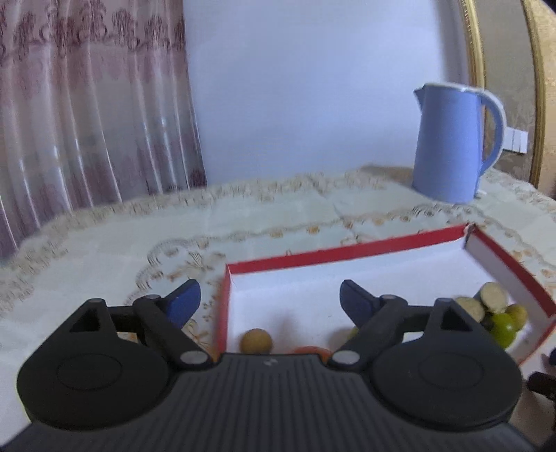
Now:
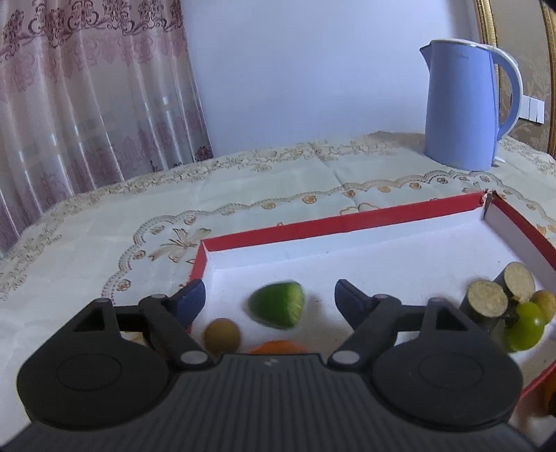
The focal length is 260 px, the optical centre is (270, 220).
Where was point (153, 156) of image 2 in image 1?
[148, 176]
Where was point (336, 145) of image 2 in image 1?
[331, 178]
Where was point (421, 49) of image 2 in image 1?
[415, 92]
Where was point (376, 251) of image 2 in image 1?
[374, 276]
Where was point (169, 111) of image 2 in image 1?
[166, 133]
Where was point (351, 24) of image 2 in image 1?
[347, 58]
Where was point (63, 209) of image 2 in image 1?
[65, 224]
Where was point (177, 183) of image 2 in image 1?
[184, 208]
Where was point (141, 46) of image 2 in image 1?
[145, 65]
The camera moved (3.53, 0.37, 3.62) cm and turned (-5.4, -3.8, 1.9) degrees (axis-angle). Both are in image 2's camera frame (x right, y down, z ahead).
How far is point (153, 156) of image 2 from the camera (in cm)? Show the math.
In image 1: (148, 176)
Lens distortion: too large to triangulate
Estimated depth: about 101.0 cm
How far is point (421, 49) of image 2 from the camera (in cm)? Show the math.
In image 1: (415, 92)
Lens distortion: too large to triangulate
Estimated depth: about 34.2 cm
